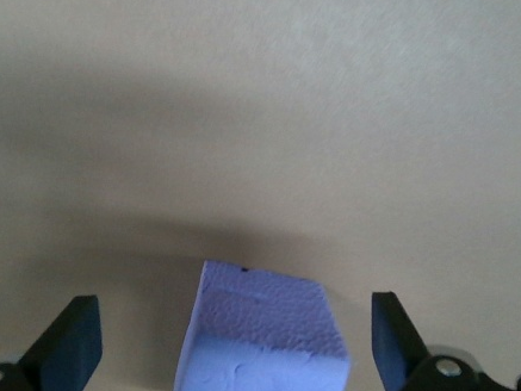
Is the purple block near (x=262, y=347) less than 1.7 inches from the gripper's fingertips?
yes
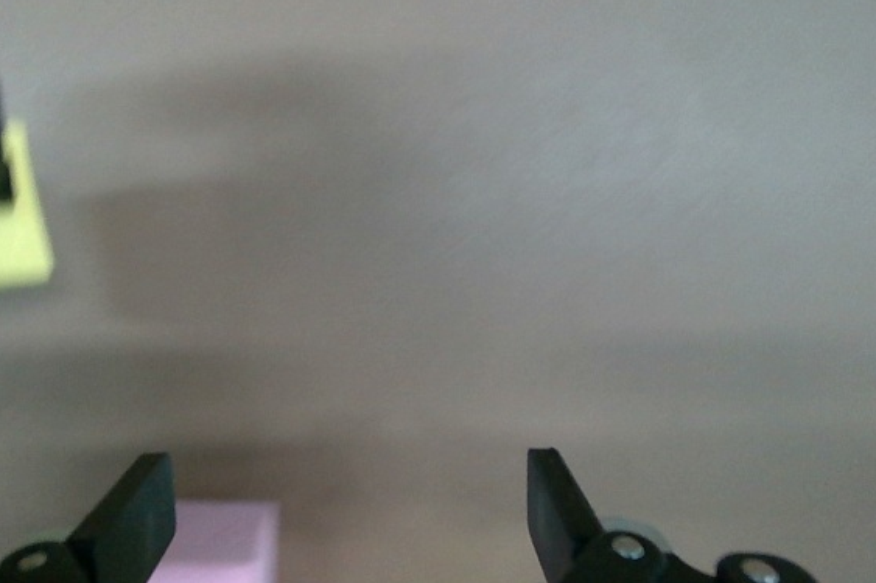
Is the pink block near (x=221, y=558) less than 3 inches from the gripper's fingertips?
no
